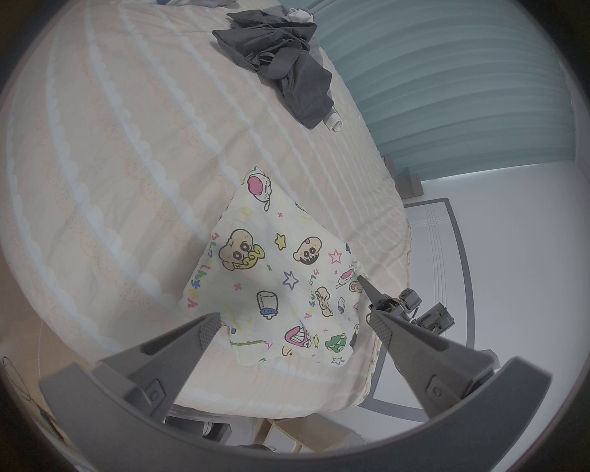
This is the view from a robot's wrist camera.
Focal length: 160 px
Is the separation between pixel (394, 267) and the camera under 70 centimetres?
Yep.
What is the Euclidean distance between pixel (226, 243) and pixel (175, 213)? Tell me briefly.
Close to 6.3 centimetres.
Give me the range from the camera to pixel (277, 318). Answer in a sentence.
The depth is 17.2 centimetres.
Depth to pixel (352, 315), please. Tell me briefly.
About 28.9 centimetres from the camera.
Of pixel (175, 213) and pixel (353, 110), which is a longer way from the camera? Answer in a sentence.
Pixel (353, 110) sits farther back.
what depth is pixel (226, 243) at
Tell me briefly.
Roughly 15.8 centimetres from the viewpoint.
